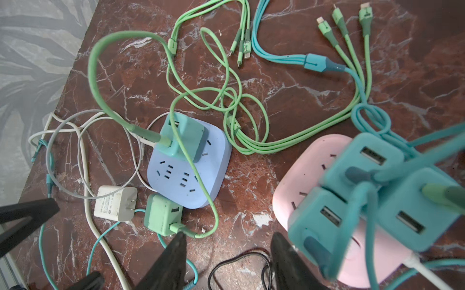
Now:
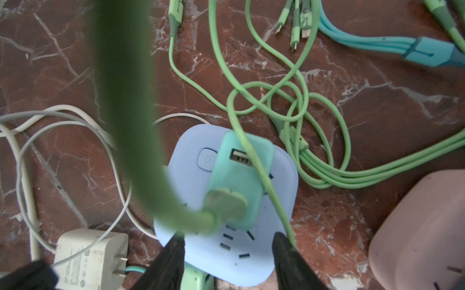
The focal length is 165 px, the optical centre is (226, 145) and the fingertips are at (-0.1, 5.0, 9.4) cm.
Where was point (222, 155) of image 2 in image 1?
[168, 123]
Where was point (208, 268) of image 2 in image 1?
[173, 198]
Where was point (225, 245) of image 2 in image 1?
[182, 184]
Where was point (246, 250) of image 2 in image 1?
[193, 187]
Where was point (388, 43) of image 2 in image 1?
[292, 58]
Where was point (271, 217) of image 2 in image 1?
[208, 167]
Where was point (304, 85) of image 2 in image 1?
[238, 89]
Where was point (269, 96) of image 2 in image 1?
[220, 97]
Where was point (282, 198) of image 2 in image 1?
[214, 155]
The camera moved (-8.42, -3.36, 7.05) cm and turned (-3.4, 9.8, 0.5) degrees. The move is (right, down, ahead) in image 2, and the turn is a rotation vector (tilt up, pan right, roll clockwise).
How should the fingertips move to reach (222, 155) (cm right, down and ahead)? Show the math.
In image 1: (168, 123)
Lens distortion: small
Without the rotation = (168, 123) rotated by (3.4, -9.8, -0.5) degrees = (133, 111)
Shift in x = 133 - 222 = -89 px
Pixels from centre = 133 - 226 = -93 px
Depth = (focal length * move right - pixels from centre * move ahead) / shift = (165 * (-8.42) - (-93) * 7.05) / (-89) = (-1389.3 - (-655.65)) / (-89) = -733.65 / (-89) = 8.2 cm
Right of the camera = (x - centre x) * depth / focal length = (222 - 226) * 8.2 / 165 = -0.2 cm
Down from the camera = (y - centre y) * depth / focal length = (155 - 145) * 8.2 / 165 = 0.5 cm
Offset = (right, down, depth) - fingertips = (-0.2, 0.5, 8.2) - (-0.1, 5.0, 9.4) = (-0.1, -4.5, -1.2) cm
Between the fingers? no
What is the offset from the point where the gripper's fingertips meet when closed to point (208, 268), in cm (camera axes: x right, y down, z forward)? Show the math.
In image 1: (173, 198)
Lens distortion: small
Without the rotation = (173, 198) rotated by (3.4, -9.8, -0.5) degrees = (141, 191)
Shift in y = 191 - 268 = -77 px
Pixels from centre = 191 - 145 = 46 px
Depth = (focal length * move down - pixels from centre * move ahead) / shift = (165 * (-3.36) - 46 * 7.05) / (-77) = (-554.4 - 324.3) / (-77) = -878.7 / (-77) = 11.4 cm
Right of the camera: about -1.2 cm
Down from the camera: about 8.0 cm
Offset = (right, down, depth) - fingertips = (-1.2, 8.0, 11.4) - (-0.1, 5.0, 9.4) = (-1.1, 3.0, 2.0) cm
Between the fingers? no
